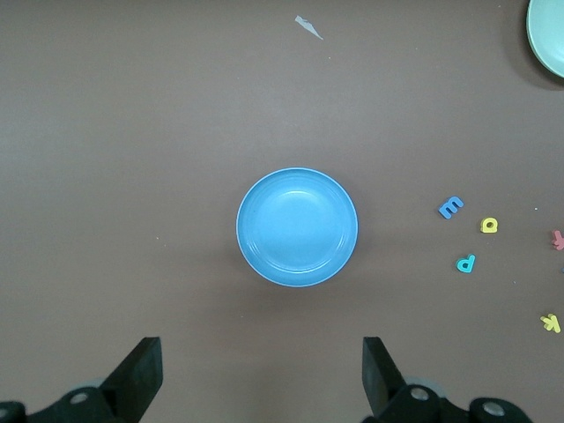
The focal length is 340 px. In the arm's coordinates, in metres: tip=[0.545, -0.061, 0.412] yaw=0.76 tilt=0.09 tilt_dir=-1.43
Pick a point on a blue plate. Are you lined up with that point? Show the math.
Blue plate: pixel (296, 218)
Where the gripper would land: (291, 212)
Error right in the image ≈ 0.008 m
Error up in the image ≈ -0.009 m
Image right, in the arm's axes = (cos(yaw), sin(yaw)) = (cos(0.76), sin(0.76)) = (0.725, 0.689)
Image up, in the arm's axes = (-sin(yaw), cos(yaw)) = (-0.689, 0.725)
Move = error right × image right + error up × image up = 0.008 × (0.725, 0.689) + (-0.009) × (-0.689, 0.725) = (0.012, -0.001) m
Target = tip + move = (0.545, -0.061) + (0.012, -0.001) = (0.557, -0.062) m
Length of the move = √(0.012² + (-0.001)²) = 0.012 m
Lined up (within 0.02 m)? 0.012 < 0.02, so yes
